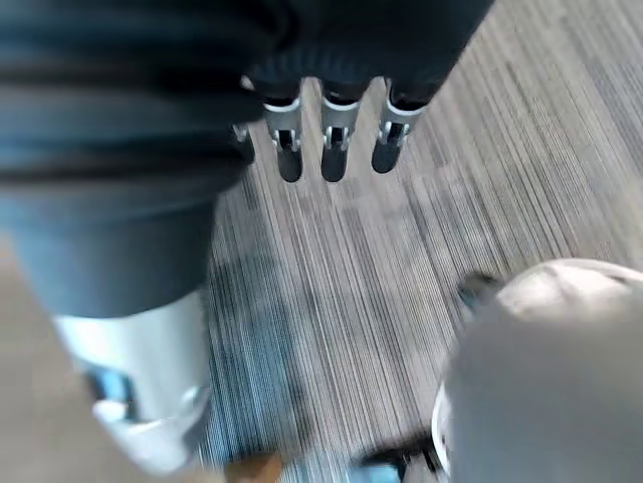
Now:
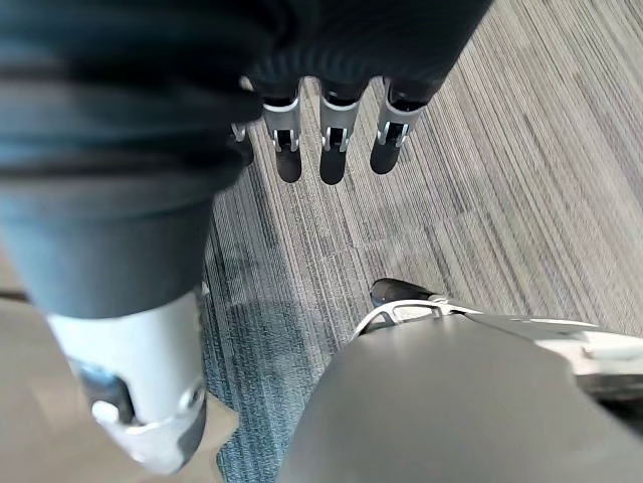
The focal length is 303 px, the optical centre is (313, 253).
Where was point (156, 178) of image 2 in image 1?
on the gripper
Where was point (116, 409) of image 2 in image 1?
on the gripper
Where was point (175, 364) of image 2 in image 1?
on the gripper
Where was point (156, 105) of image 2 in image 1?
on the gripper
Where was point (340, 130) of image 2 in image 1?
on the gripper
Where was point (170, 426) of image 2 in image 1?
on the gripper
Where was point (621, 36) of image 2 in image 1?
out of view
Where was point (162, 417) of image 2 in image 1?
on the gripper
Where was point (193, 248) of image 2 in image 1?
on the gripper
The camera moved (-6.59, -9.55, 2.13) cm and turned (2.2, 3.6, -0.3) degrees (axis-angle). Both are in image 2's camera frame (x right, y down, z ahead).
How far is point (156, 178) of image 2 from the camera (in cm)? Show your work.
Match in image 1: it moves with the camera, so can't triangulate
Depth by eye ≈ 4.9 cm
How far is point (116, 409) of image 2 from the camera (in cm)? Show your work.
Match in image 1: it moves with the camera, so can't triangulate
Depth by eye ≈ 6.7 cm
